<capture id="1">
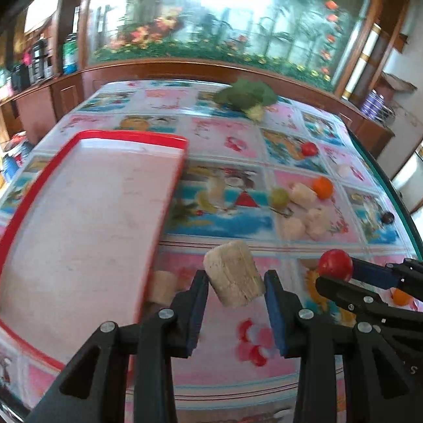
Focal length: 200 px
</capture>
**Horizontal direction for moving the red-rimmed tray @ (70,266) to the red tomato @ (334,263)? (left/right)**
right

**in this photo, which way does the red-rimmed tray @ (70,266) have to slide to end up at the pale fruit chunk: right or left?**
right

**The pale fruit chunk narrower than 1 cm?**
No

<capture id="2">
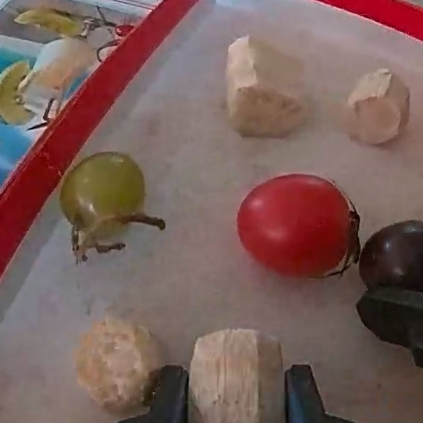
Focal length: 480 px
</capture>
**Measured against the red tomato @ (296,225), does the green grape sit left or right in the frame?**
left

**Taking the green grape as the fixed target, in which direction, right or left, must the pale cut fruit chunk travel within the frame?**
left

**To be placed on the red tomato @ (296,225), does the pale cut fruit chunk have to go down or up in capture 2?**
up

